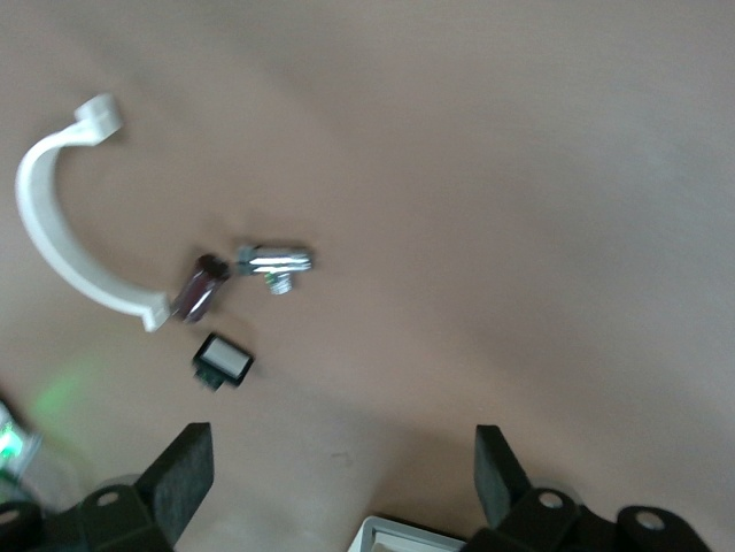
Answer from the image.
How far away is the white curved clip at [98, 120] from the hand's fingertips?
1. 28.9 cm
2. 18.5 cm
1.

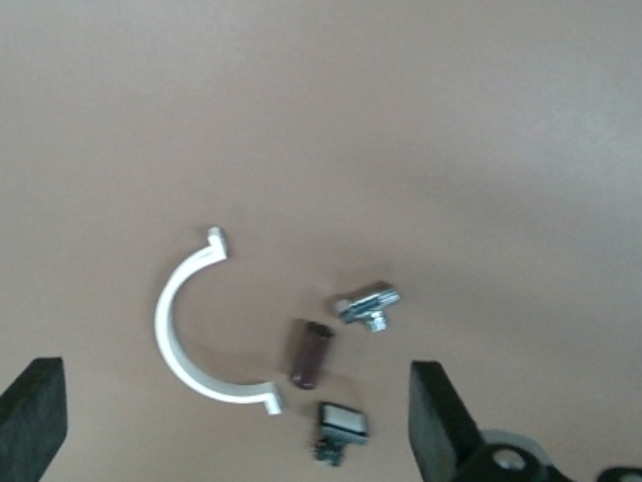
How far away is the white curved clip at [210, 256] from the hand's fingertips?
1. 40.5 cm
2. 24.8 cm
1.

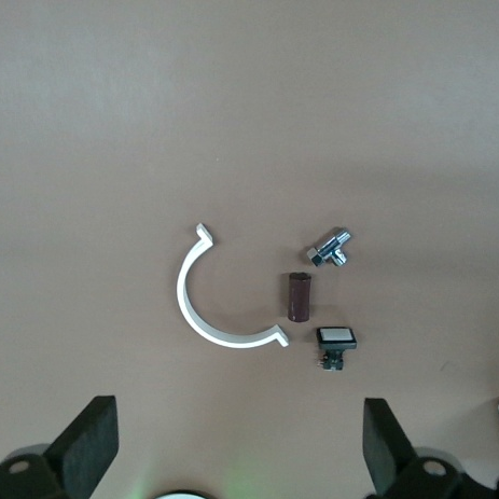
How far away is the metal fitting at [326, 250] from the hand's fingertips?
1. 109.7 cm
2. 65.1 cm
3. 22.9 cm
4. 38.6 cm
4.

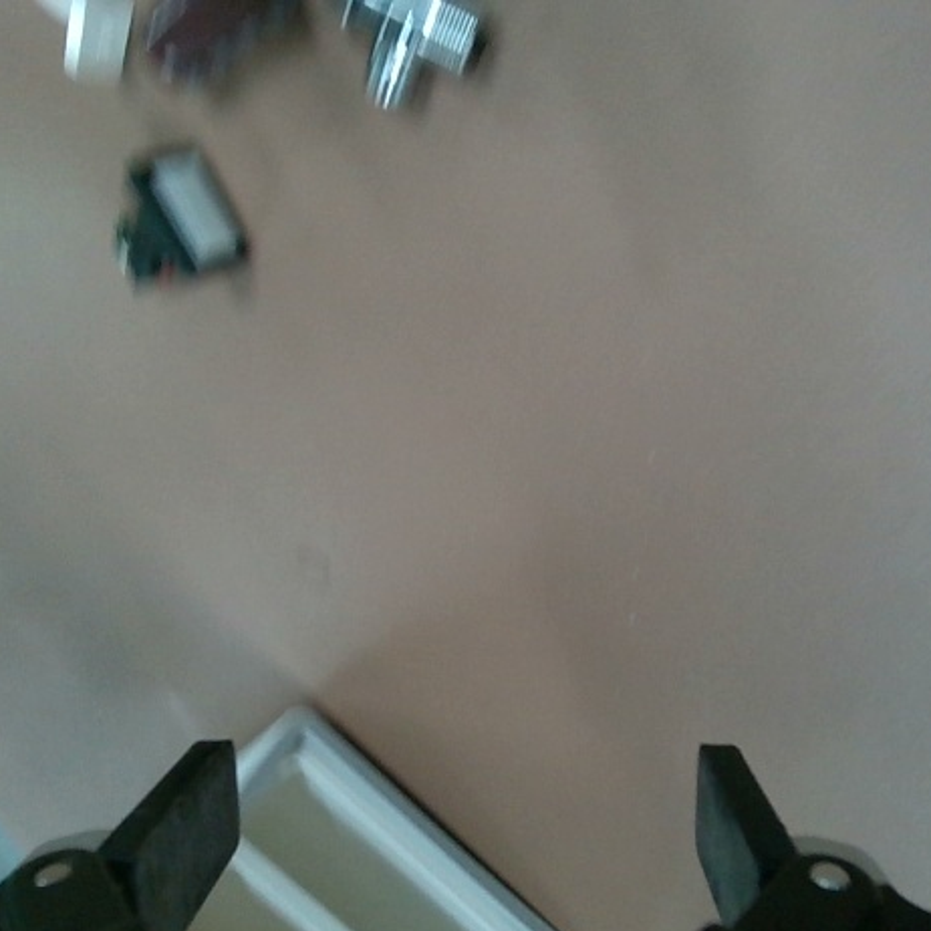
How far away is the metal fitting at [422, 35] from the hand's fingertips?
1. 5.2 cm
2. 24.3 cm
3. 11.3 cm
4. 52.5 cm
2.

